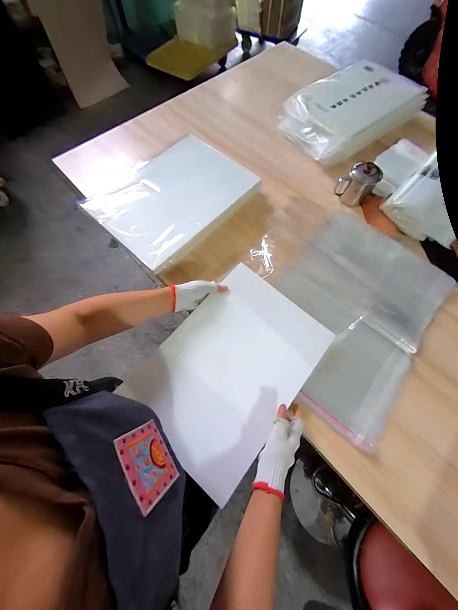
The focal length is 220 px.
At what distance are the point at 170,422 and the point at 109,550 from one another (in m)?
0.299

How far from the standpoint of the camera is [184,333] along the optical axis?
0.531 m

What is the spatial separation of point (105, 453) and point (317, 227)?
708 mm

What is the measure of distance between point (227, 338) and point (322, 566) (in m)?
1.233

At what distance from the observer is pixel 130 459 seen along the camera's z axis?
25.4 cm

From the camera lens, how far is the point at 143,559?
197 millimetres

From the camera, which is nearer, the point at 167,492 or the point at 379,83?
the point at 167,492

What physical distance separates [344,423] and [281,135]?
983 mm

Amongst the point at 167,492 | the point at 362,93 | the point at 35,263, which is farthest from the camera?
the point at 35,263

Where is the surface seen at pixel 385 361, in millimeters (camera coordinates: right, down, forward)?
(369, 134, 527)

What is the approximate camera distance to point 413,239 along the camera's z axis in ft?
2.068

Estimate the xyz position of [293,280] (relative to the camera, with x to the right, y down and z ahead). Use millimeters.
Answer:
(183, -69, 629)

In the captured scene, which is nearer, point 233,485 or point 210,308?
point 233,485

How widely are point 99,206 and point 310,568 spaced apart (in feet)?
5.566

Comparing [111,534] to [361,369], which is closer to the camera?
[111,534]

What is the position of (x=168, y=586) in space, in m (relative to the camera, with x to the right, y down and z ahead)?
(-0.056, 0.261, 0.207)

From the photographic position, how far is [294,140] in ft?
2.674

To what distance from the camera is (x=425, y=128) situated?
2.657ft

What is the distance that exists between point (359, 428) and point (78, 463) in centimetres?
51.5

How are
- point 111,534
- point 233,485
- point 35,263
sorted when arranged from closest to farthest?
1. point 111,534
2. point 233,485
3. point 35,263

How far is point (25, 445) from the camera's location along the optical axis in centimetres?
17.7

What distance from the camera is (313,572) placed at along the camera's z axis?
1.003m

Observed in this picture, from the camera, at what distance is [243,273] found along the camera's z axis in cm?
56.6
